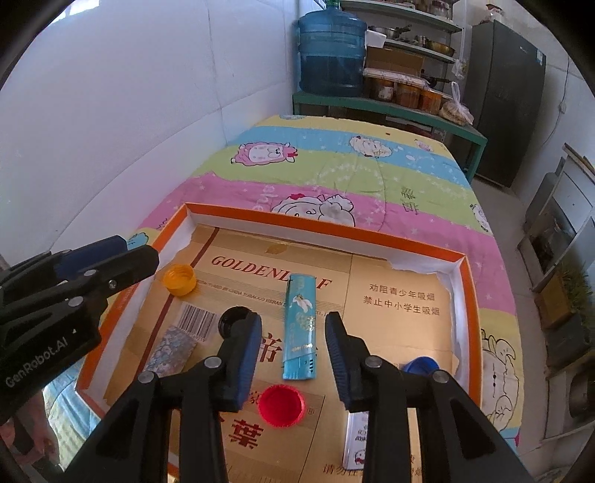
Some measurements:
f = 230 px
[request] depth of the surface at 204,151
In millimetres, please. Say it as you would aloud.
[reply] three hundred seventy-seven millimetres
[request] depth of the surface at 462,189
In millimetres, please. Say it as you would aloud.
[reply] three hundred eighteen millimetres
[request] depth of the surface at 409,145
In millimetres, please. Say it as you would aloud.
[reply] four hundred twenty-five millimetres
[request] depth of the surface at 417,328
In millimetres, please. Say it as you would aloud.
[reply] one hundred sixty-seven millimetres
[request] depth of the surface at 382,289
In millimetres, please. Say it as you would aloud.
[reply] one hundred ninety-four millimetres
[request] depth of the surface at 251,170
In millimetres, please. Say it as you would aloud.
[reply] three hundred thirty-six millimetres
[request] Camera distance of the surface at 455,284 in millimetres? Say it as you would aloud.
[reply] one hundred eighty-four millimetres
